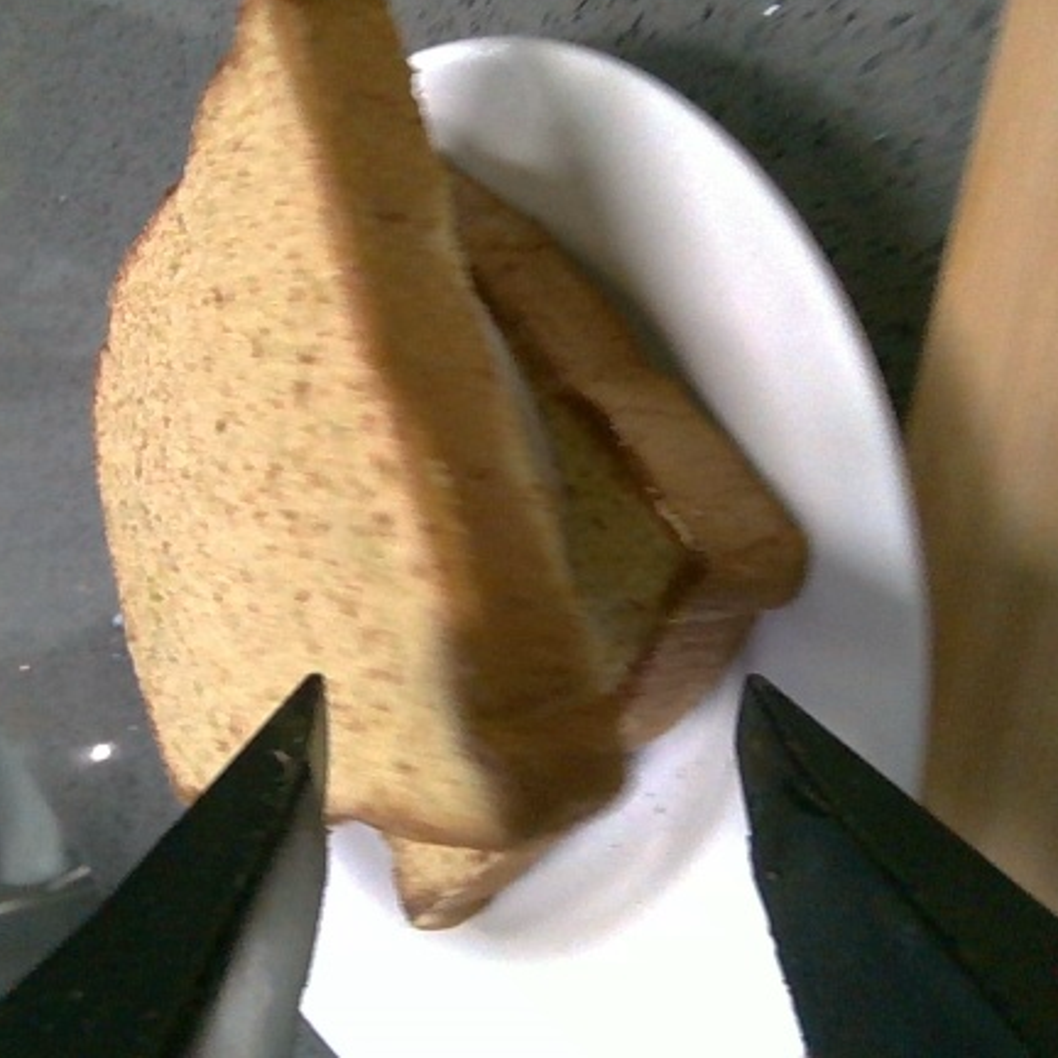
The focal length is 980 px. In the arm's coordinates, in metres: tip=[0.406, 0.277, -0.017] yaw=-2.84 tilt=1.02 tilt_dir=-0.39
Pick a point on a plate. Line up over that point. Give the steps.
Plate: at (630, 946)
Spot straight below the gripper: (508, 700)
Offset right in the picture ≈ -0.022 m, after correcting for the viewing angle (in raw pixels, the point is right of the landing spot)
Offset up in the picture ≈ -0.043 m
Picture right, in the arm's axes = (cos(yaw), sin(yaw)) = (cos(-2.84), sin(-2.84)) = (-0.955, -0.297)
Picture up, in the arm's axes = (-sin(yaw), cos(yaw)) = (0.297, -0.955)
Move = offset right · picture right + offset up · picture up = -0.022 · (-0.955, -0.297) + (-0.043) · (0.297, -0.955) = (0.008, 0.048) m
Goal = tip + move = (0.406, 0.277) + (0.008, 0.048) = (0.414, 0.325) m
Distance to move = √(0.008² + 0.048²) = 0.049 m
Already lined up (within 0.02 m)? 0.049 ≥ 0.02, so no
